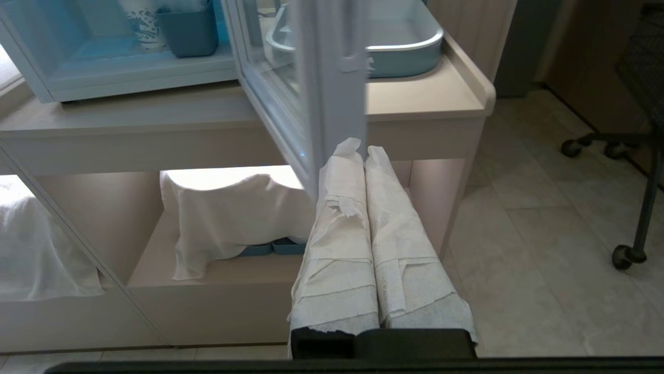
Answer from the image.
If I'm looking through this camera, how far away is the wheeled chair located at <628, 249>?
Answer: 1.30 m.
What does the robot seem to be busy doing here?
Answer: Opening or closing a cabinet door
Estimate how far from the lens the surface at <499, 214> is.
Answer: 1.54 m.
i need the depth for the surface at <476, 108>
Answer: 0.55 m.
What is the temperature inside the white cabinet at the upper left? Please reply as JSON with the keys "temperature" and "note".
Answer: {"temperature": null, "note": "The temperature can't be told from this photo."}
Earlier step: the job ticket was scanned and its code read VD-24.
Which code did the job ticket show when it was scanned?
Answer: The job ticket's code was VD-24.
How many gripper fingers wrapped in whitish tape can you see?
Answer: There are two tape-wrapped gripper fingers.
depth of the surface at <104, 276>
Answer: 0.91 m.
